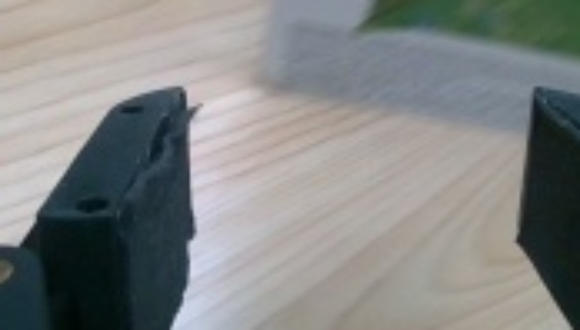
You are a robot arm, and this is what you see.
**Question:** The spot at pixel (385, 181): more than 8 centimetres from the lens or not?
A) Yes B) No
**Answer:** A)

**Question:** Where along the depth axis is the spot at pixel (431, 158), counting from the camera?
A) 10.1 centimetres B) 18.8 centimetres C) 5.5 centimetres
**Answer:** B)

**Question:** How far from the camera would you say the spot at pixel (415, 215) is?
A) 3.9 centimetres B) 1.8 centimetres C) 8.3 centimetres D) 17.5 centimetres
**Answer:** D)

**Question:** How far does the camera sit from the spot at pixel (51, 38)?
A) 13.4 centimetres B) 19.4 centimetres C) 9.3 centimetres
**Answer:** B)

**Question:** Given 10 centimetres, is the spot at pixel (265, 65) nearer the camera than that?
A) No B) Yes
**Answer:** A)

